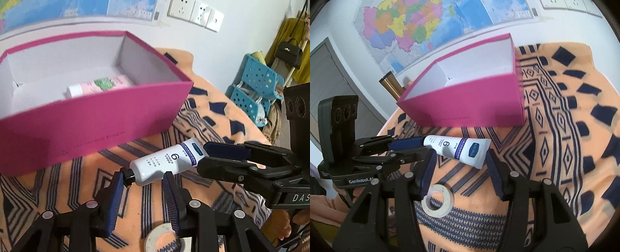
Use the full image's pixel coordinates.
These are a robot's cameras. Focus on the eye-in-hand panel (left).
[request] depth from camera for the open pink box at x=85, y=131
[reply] roughly 158 mm
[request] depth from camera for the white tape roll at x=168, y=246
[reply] roughly 136 mm
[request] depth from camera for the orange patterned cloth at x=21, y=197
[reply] roughly 118 mm
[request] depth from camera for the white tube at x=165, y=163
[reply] roughly 130 mm
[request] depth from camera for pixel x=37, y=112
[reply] roughly 102 mm
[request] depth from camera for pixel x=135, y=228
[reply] roughly 145 mm
